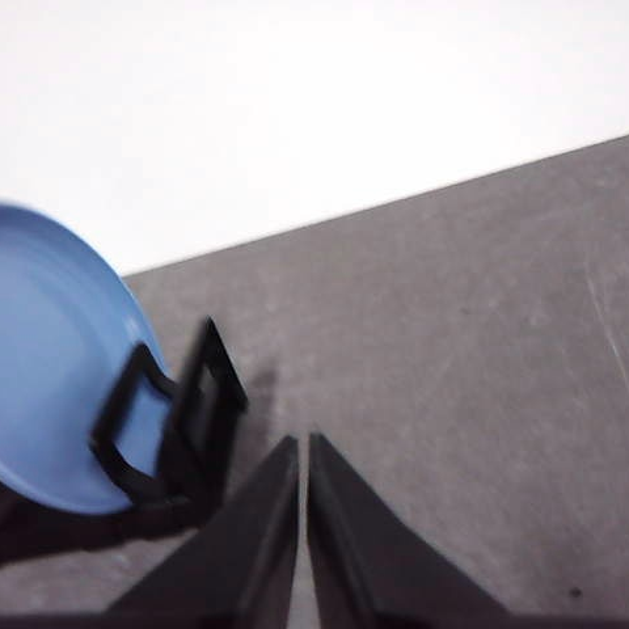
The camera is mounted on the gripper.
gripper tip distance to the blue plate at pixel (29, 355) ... 29.6 centimeters
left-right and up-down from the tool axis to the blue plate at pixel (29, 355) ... left 16.8 centimeters, down 8.5 centimeters
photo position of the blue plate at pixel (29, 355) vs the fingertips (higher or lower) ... higher
